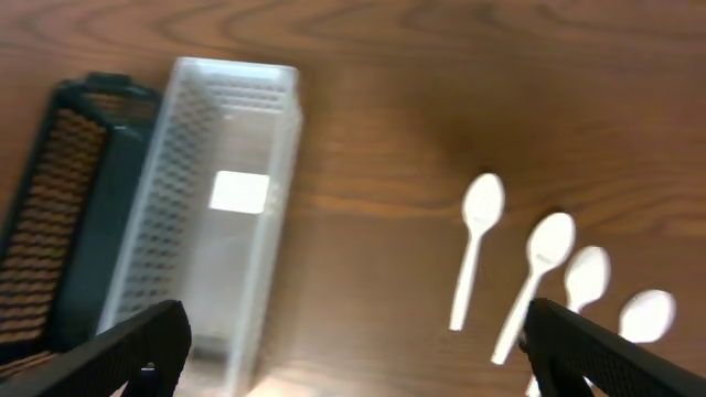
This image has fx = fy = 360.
### How much more must the gripper move forward for its fingers to be level with the white spoon at x=587, y=276?
Counting only the direction the gripper points, the white spoon at x=587, y=276 is ahead of the jaw tips by 23.3 centimeters.

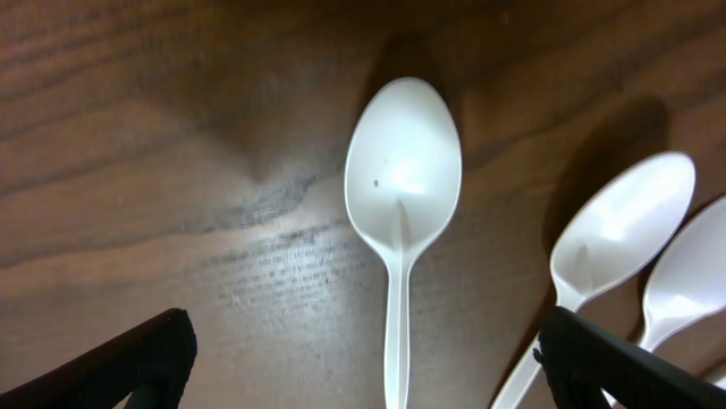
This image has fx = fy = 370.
### How much more must the gripper move forward for its fingers to be level with the white spoon at x=684, y=297?
Counting only the direction the gripper points, the white spoon at x=684, y=297 is ahead of the jaw tips by 5.3 centimeters.

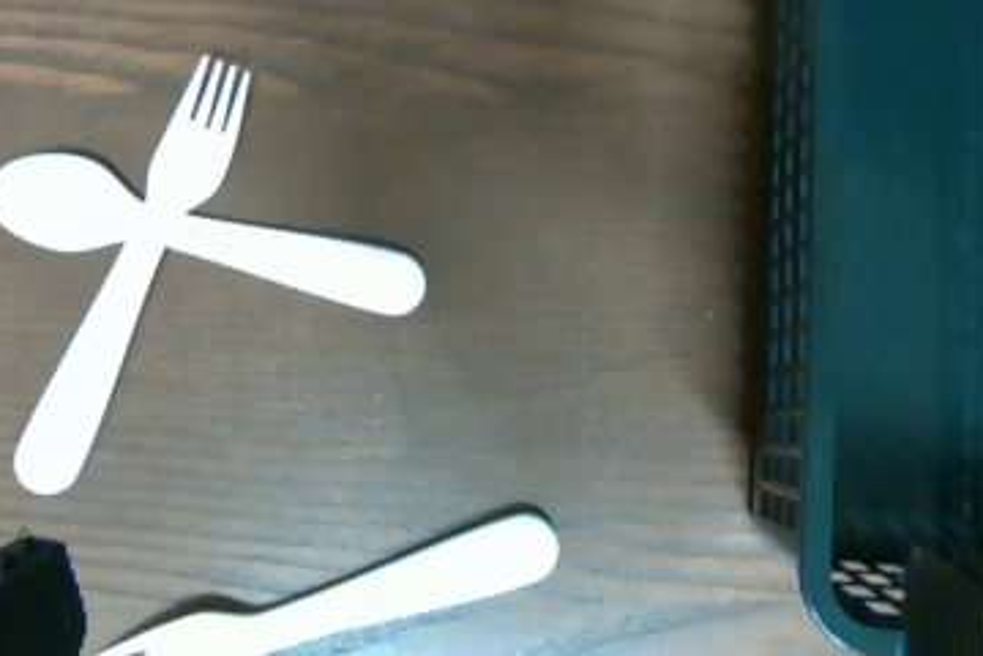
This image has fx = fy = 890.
### How much more must the gripper move forward for its fingers to be level with the white spoon at x=64, y=203?
Counting only the direction the gripper points, the white spoon at x=64, y=203 is ahead of the jaw tips by 22.5 centimeters.

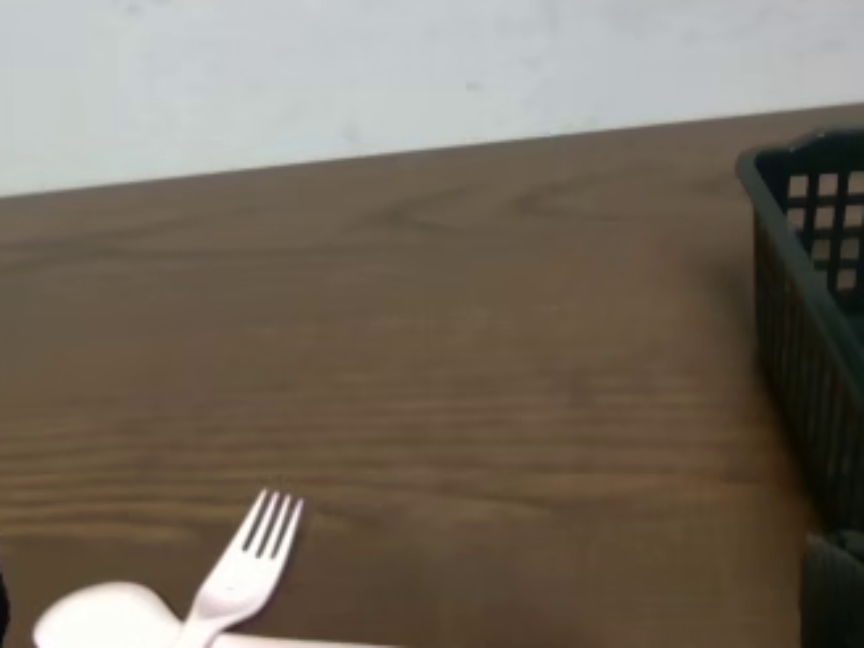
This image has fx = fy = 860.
### How much more must the gripper move forward for its fingers to be level with the white spoon at x=109, y=625?
Counting only the direction the gripper points, the white spoon at x=109, y=625 is ahead of the jaw tips by 14.2 centimeters.

